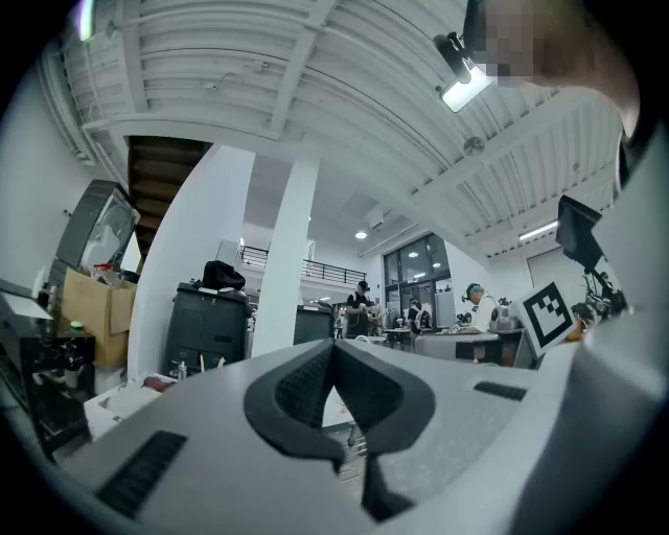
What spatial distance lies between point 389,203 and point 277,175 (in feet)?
12.88

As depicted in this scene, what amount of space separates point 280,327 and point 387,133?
73.41 inches

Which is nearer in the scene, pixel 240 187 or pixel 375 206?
pixel 240 187

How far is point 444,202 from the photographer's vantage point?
6.506 ft

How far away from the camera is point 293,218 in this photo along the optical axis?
0.99 metres

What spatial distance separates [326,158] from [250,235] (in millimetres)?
5813

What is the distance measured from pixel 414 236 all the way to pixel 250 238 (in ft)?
21.96

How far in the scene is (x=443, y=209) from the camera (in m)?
2.12

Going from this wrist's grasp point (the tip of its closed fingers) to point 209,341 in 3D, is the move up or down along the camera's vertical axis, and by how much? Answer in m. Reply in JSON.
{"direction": "down", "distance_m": 0.436}

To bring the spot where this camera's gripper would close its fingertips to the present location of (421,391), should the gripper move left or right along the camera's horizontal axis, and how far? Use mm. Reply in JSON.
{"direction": "right", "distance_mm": 27}

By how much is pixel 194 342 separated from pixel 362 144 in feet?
7.22

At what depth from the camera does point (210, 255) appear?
1717 millimetres

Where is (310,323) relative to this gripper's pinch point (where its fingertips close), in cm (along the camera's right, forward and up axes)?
(-20.4, 115.1, -42.3)

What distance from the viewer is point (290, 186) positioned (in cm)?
104.7

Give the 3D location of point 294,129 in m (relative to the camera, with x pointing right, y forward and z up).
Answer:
(-0.394, 1.229, 1.352)

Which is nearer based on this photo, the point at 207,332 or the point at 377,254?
the point at 207,332

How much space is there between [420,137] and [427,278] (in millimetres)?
5342

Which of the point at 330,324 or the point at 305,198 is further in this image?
the point at 330,324

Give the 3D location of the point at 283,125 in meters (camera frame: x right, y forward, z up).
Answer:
(-0.461, 1.114, 1.284)

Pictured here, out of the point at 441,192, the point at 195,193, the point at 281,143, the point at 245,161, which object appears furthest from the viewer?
the point at 245,161

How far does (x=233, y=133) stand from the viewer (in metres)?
1.01

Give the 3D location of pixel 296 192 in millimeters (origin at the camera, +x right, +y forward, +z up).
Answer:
(-274, 1055, 531)

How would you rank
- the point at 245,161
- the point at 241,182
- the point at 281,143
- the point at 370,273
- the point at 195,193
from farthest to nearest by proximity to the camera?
the point at 370,273 > the point at 241,182 > the point at 245,161 > the point at 281,143 > the point at 195,193

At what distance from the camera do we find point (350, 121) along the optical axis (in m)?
1.15

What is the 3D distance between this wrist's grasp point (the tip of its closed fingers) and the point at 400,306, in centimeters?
676.3

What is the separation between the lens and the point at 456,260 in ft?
14.97

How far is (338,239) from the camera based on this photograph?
22.070ft
